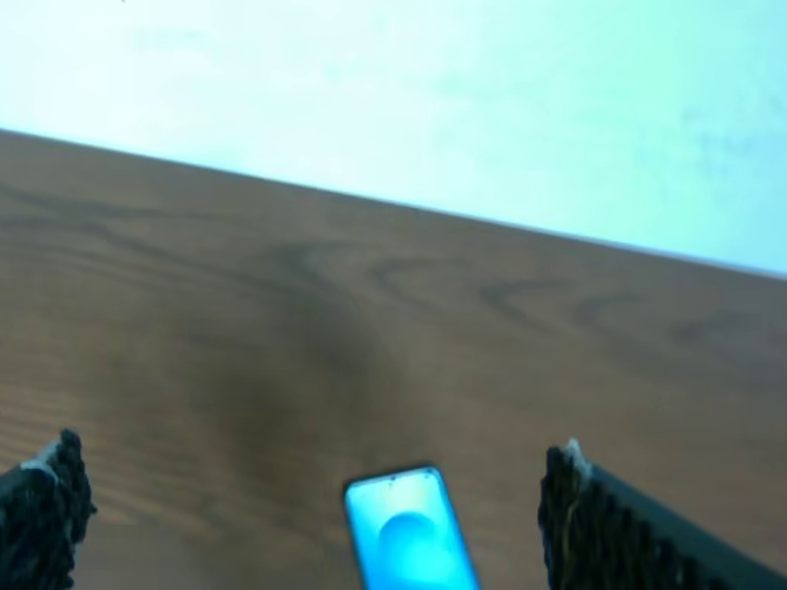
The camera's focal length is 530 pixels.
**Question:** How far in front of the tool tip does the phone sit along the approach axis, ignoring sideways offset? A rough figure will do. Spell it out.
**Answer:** One hundred seventy-eight millimetres.

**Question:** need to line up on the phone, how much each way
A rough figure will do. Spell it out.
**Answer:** Right: sixty millimetres; down: two hundred forty millimetres.

